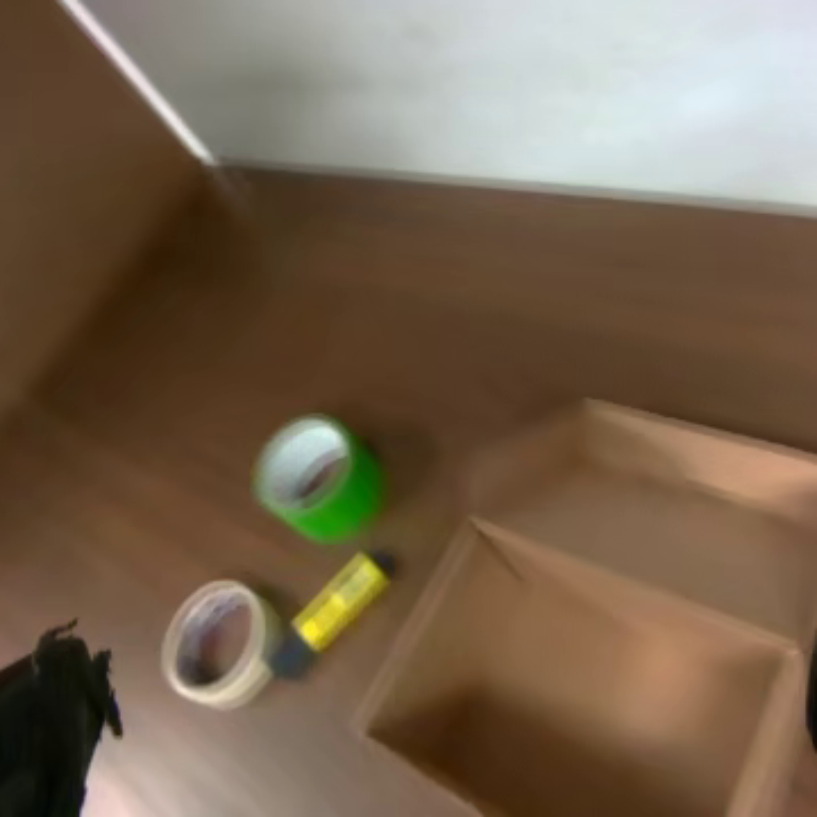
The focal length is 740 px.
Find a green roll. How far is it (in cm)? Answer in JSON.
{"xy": [327, 500], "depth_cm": 56.8}
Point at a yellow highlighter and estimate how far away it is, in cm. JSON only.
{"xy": [364, 577], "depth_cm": 55.5}
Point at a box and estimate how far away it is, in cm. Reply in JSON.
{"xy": [586, 693], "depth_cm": 45.6}
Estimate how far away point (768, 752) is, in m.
0.319
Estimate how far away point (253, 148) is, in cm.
98.6
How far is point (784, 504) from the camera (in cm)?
45.7
